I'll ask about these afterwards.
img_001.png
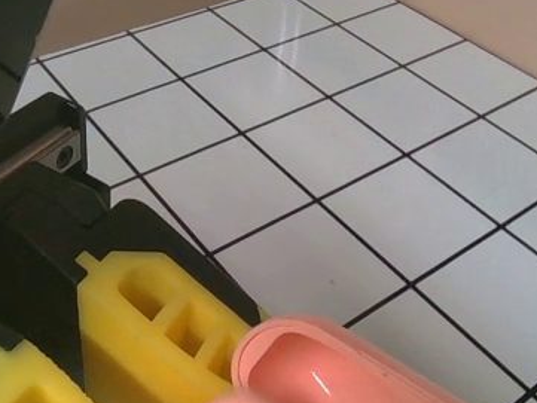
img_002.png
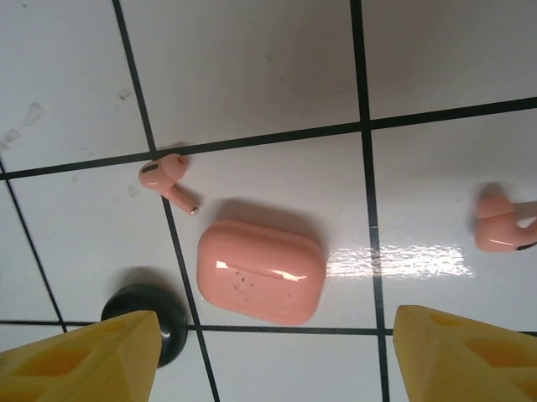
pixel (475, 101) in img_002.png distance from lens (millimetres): 123
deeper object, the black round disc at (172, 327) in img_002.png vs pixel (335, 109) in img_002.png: black round disc at (172, 327) in img_002.png
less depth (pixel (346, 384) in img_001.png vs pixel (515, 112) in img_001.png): pixel (346, 384) in img_001.png
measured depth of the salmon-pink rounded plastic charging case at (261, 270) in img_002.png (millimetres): 147
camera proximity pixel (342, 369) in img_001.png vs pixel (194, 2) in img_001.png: pixel (342, 369) in img_001.png
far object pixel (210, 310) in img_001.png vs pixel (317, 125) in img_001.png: pixel (317, 125) in img_001.png
